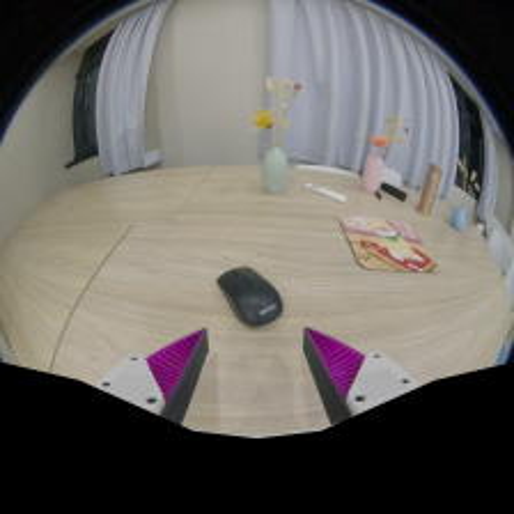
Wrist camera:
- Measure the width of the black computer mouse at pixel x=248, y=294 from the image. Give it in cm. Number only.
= 5.8
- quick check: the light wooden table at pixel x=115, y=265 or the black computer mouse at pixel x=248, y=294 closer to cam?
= black computer mouse
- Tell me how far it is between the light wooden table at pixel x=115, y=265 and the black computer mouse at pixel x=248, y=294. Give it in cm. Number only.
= 27.3
